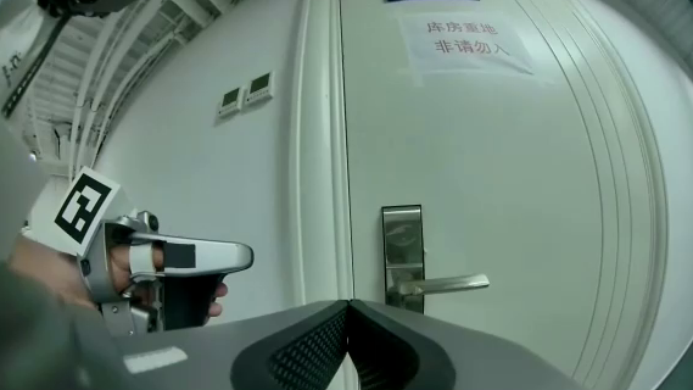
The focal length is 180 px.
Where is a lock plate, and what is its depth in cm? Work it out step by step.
Location: (402, 238)
Edges: (384, 260), (424, 258)
Apparent size = √((424 − 384)² + (260 − 258)²) = 40 px
True size ≈ 6.9 cm
Distance from the camera = focal length × true size / apparent size = 180 × 6.9 / 40 = 31.1 cm
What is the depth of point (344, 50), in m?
0.356
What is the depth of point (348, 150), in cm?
34.4
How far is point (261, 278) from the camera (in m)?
0.380
